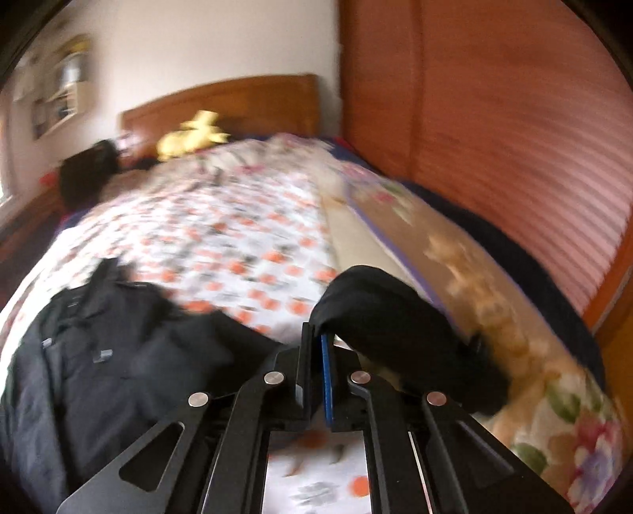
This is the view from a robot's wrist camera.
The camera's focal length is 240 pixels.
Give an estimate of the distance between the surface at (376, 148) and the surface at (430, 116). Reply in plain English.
The distance from the surface at (376, 148) to the surface at (430, 116) is 42.2 cm.
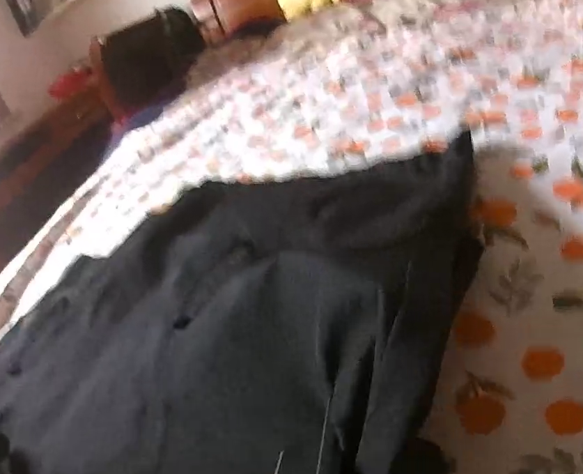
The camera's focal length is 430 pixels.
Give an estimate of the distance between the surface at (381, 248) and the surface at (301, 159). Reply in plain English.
The distance from the surface at (381, 248) to the surface at (301, 159) is 26.6 cm.
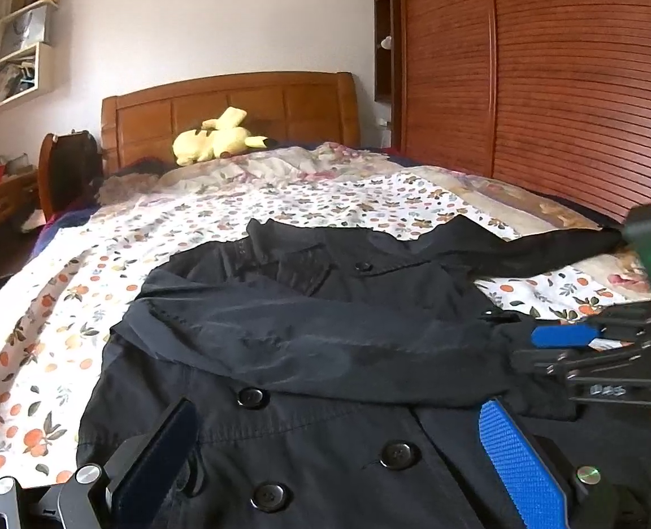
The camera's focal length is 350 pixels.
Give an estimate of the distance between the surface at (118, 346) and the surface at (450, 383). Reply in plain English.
The distance from the surface at (118, 346) to the surface at (450, 383) is 33.4 cm.
